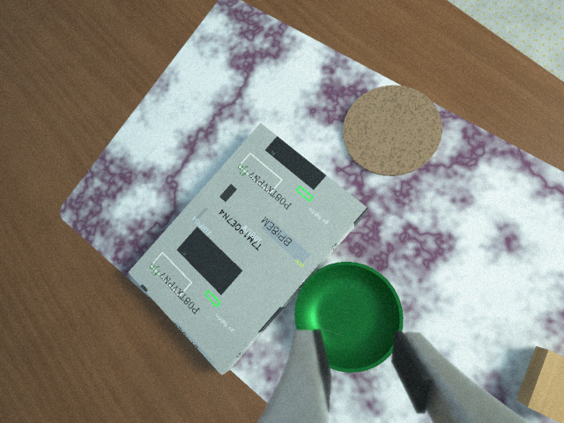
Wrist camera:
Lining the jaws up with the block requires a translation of 18.6 cm right and 14.0 cm down.
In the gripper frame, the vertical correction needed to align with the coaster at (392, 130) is 4.7 cm up.
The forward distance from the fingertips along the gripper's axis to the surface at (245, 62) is 36.4 cm.
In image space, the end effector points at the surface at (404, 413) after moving down.
